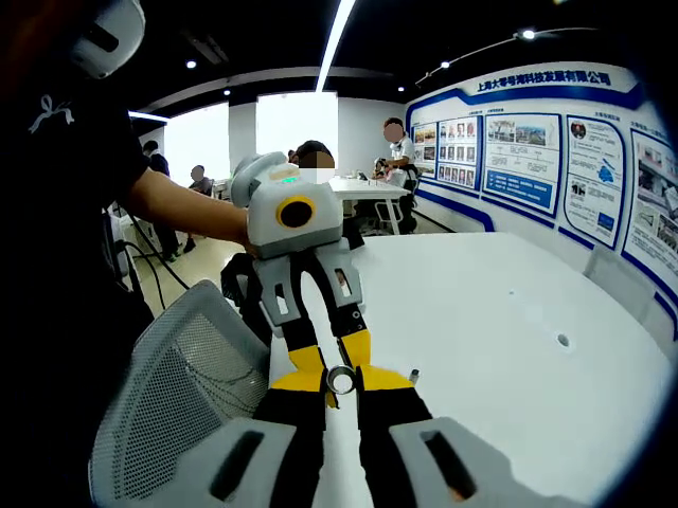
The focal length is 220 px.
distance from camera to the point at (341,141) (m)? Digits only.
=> 4.062
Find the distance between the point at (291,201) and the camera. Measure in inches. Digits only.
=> 5.7
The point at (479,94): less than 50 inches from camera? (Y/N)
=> N
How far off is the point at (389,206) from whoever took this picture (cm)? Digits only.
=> 221.6
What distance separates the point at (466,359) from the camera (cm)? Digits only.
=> 31.3
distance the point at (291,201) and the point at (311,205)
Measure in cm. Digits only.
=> 1.5
